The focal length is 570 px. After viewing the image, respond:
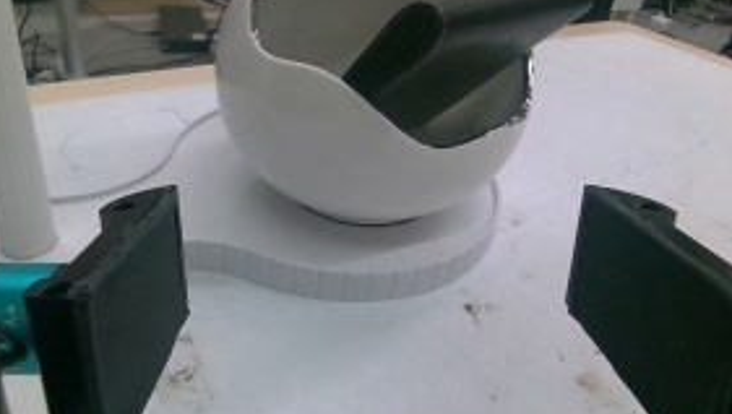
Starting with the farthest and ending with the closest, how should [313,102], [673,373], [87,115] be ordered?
1. [87,115]
2. [313,102]
3. [673,373]

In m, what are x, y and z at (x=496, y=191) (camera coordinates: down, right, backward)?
(-0.008, 0.066, -0.296)

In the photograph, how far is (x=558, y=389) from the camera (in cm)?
21.1

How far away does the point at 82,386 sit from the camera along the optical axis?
0.07 m

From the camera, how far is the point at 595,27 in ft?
2.17

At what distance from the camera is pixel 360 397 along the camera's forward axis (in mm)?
194

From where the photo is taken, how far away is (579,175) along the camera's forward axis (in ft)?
1.15

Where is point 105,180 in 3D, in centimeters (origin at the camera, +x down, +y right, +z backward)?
(-1.3, -12.7, -26.8)

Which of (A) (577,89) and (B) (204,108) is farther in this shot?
(A) (577,89)

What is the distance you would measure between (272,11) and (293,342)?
0.14 m

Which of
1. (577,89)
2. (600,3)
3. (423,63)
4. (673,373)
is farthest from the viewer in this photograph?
(600,3)

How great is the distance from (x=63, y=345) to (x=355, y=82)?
0.14 meters

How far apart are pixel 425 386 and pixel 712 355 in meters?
0.14

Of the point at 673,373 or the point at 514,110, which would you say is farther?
the point at 514,110

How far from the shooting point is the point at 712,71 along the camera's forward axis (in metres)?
0.57

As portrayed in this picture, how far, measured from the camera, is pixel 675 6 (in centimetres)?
372.7

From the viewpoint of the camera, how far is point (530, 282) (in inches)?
10.20

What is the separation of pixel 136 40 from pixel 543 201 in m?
2.13

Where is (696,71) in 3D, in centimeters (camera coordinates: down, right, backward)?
(-13.0, 31.5, -56.2)

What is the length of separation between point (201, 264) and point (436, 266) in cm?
9.8

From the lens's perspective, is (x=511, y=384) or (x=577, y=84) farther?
(x=577, y=84)

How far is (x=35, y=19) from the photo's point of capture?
2.05 m
